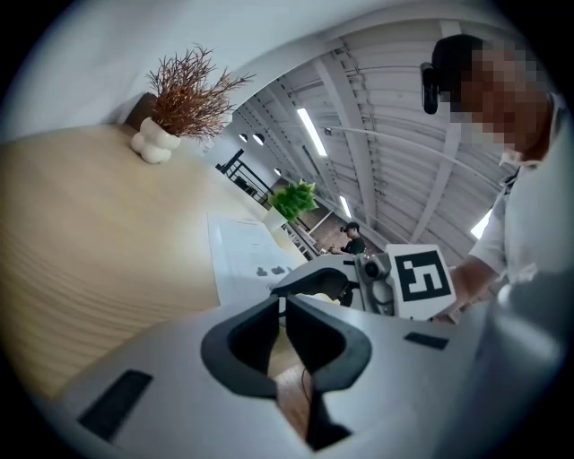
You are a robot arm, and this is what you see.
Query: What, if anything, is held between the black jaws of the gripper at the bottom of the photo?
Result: Nothing clearly visible
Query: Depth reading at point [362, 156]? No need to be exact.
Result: 8 feet
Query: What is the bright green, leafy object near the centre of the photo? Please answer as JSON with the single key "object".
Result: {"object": "potted plant"}
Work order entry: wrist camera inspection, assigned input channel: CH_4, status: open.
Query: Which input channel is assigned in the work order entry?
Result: The assigned input channel is CH_4.
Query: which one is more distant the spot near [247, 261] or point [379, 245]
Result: Point [379, 245]
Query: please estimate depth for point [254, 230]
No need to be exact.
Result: 1 foot
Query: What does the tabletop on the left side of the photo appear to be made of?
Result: The tabletop appears to be made of light-coloured wood.
